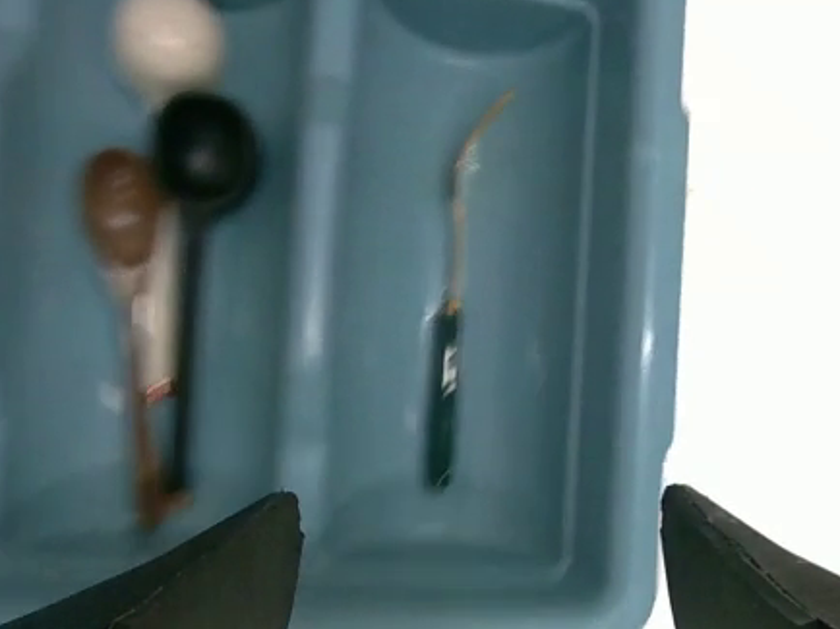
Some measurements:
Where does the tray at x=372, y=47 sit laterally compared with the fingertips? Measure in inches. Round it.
2 inches left
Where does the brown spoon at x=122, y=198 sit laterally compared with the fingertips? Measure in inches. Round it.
6 inches left
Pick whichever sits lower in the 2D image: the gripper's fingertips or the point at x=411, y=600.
The point at x=411, y=600
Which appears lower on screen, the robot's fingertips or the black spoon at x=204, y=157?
The robot's fingertips
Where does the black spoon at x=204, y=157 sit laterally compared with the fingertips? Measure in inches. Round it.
5 inches left
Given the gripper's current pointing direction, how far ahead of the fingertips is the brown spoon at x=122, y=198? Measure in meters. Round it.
Around 0.18 meters
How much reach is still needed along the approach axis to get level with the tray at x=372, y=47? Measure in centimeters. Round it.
Around 25 centimeters
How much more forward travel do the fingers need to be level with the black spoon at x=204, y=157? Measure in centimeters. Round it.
Around 20 centimeters
